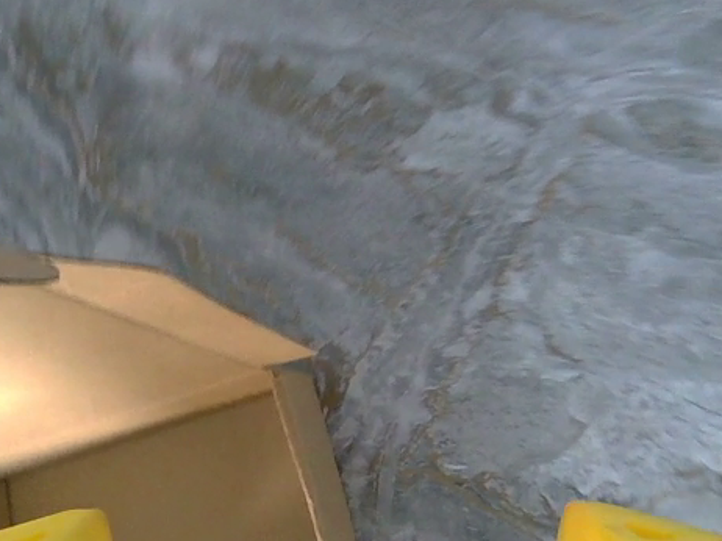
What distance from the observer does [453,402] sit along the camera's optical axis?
0.865ft

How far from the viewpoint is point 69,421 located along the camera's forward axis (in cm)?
26.7

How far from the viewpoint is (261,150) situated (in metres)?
0.310

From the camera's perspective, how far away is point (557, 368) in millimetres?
254

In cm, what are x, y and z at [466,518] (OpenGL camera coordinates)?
(4.5, -10.5, -25.5)

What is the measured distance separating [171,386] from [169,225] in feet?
0.324

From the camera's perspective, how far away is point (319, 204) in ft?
0.972

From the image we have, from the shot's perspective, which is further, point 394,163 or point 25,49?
point 25,49

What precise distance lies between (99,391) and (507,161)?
0.652 feet

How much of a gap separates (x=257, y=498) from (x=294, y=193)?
0.148 m

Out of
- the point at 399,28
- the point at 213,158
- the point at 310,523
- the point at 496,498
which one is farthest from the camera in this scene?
the point at 213,158

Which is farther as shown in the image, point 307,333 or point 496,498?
point 307,333

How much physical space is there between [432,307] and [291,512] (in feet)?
0.379

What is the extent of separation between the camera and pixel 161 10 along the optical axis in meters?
0.342

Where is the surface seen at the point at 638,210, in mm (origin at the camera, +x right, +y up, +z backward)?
(112, 24, -253)

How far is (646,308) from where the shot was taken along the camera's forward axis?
0.810 feet

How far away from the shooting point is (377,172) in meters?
0.290

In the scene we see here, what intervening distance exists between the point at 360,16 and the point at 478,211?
115 millimetres

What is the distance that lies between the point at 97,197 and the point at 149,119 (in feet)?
0.173

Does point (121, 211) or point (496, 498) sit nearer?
point (496, 498)

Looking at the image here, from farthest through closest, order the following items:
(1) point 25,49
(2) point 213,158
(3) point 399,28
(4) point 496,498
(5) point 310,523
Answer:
(1) point 25,49 → (2) point 213,158 → (3) point 399,28 → (5) point 310,523 → (4) point 496,498

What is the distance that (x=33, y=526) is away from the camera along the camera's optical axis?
0.080m

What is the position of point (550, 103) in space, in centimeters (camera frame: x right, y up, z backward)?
(8.1, 7.1, -27.0)
